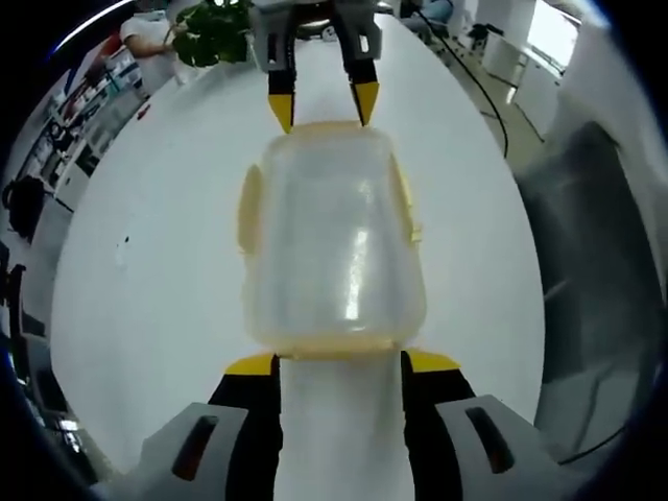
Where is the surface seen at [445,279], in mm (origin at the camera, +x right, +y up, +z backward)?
(100, -26, -192)

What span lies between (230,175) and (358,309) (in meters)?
0.23

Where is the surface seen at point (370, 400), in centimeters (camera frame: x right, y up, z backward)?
(2.6, -12.6, -15.6)

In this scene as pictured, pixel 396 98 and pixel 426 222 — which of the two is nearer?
pixel 426 222

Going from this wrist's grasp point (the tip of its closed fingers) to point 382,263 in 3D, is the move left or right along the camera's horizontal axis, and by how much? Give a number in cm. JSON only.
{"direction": "right", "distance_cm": 4.0}

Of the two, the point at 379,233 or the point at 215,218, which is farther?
the point at 215,218

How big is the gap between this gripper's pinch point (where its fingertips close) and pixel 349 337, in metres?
0.05

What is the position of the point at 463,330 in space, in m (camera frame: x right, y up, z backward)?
(0.115, -0.073, -0.173)

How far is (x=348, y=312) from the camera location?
175 mm

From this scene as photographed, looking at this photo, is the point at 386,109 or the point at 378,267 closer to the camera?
the point at 378,267

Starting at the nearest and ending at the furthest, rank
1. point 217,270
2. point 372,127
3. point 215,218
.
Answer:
1. point 217,270
2. point 215,218
3. point 372,127

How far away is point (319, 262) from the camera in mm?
192

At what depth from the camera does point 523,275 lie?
0.19 metres

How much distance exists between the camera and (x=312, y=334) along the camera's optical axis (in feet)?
0.55

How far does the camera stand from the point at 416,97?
0.31 meters

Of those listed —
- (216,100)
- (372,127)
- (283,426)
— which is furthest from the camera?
(216,100)

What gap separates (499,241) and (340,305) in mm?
189

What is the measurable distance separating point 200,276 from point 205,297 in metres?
0.03

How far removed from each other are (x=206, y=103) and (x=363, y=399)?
1.993ft

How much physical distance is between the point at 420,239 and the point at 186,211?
0.939 feet

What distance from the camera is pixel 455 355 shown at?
0.17m

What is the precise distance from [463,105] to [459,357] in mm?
415

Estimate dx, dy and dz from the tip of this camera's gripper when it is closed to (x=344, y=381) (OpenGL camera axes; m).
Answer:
(0.007, -0.058, -0.039)

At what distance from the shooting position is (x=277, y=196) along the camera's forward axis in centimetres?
21.2

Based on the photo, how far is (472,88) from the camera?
69.37 inches

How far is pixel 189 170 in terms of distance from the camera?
269 mm

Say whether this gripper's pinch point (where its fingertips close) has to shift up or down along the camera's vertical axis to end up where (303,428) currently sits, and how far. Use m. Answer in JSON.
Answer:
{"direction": "down", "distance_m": 0.105}
